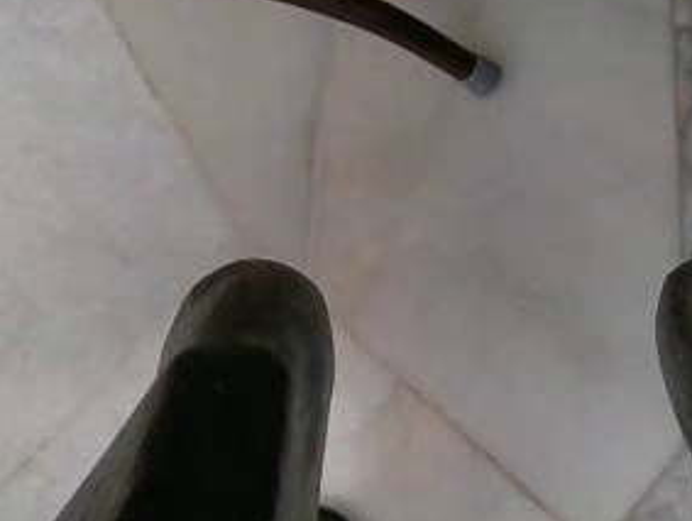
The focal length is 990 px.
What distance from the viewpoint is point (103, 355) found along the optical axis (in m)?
0.657

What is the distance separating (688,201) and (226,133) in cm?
31.9

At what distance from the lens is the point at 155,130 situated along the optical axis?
68.2cm

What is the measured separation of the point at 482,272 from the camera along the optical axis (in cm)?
66.3

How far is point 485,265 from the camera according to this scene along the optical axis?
664 mm

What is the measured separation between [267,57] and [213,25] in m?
0.045

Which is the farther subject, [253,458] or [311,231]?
[311,231]

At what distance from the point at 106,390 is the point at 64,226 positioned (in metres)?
0.115

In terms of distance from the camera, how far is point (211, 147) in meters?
0.679

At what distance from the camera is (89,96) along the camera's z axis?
2.257 feet

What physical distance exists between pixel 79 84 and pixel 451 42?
258 mm

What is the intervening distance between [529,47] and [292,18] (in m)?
0.167

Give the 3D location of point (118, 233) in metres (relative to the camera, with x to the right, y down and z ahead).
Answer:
(-0.153, -0.018, 0.671)

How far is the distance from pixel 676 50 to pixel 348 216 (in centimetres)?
25.8

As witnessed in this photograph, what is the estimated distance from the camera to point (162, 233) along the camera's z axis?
2.199 ft

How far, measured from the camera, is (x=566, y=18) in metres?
0.694

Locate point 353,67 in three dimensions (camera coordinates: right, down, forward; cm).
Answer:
(0.6, -13.4, 68.8)

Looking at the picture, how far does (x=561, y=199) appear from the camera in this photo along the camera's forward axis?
671 mm

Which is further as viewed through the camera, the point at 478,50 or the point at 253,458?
the point at 478,50

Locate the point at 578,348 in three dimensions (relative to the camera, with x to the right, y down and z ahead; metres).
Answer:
(0.154, 0.058, 0.654)

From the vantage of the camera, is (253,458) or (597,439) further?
(597,439)
